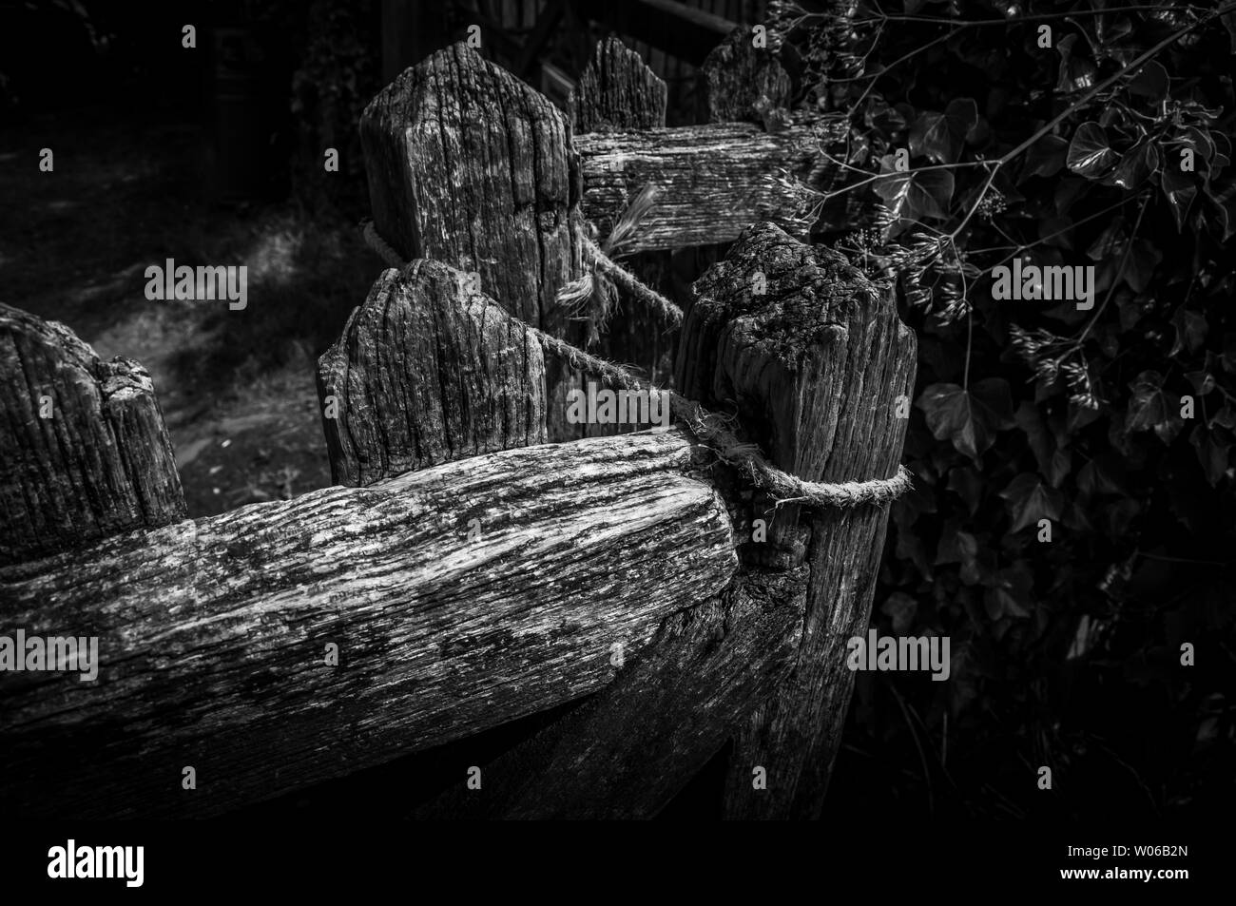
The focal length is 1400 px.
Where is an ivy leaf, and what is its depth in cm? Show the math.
Pixel: (968, 413)
Edges: (925, 414), (1012, 412)
Span in pixels = √((1012 - 925)² + (414 - 412)²) = 87 px
Actual span ≈ 6.1 cm
Distance from the camera = focal length · actual span / span in pixels = 1400 · 6.1 / 87 = 98.2 cm
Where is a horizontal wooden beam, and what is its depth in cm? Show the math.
Pixel: (704, 177)
Edges: (585, 192), (824, 164)
Span in pixels = √((824 - 585)² + (192 - 164)²) = 241 px
Actual span ≈ 16.2 cm
Distance from the camera = focal length · actual span / span in pixels = 1400 · 16.2 / 241 = 94.1 cm
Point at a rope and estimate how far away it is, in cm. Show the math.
Pixel: (705, 424)
Edges: (365, 239), (884, 502)
Span in pixels = √((884 - 365)² + (502 - 239)²) = 582 px
Actual span ≈ 29.0 cm
Distance from the camera = focal length · actual span / span in pixels = 1400 · 29.0 / 582 = 69.8 cm
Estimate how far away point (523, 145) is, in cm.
79.4
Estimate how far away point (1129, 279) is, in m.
0.933
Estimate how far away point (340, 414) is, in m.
0.631
